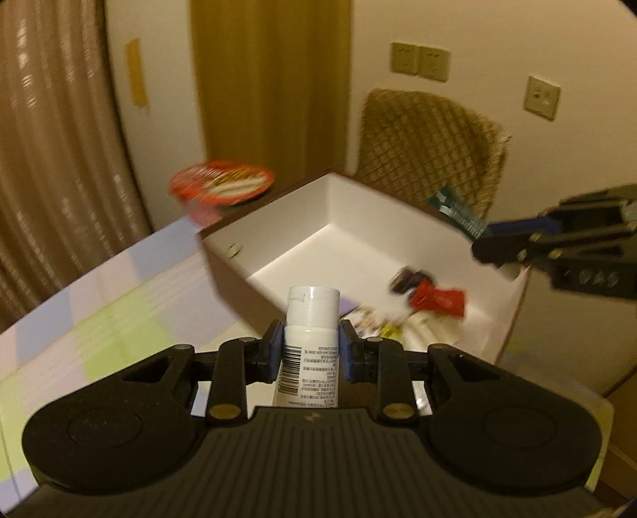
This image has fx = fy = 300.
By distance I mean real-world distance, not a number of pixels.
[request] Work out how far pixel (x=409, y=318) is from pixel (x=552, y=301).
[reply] 69.6 cm
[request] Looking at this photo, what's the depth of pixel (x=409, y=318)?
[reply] 35.0 cm
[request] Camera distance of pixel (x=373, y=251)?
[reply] 48.7 cm
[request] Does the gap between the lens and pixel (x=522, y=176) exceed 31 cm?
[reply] yes
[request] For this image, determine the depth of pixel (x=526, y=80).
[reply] 46.3 cm
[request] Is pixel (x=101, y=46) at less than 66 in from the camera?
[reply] yes
